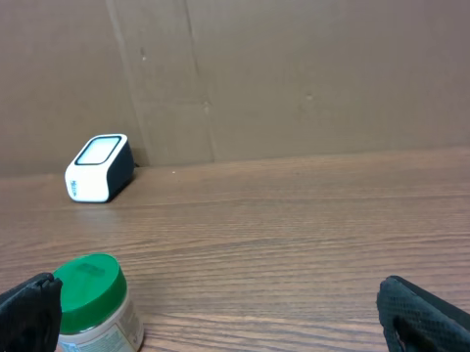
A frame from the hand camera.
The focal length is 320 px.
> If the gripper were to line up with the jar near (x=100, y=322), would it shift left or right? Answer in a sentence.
With respect to the fingers, the jar near (x=100, y=322) is located on the left.
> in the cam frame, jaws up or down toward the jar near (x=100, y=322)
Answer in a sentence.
From the wrist cam's viewpoint, getting the tool on the jar near (x=100, y=322) means going down.
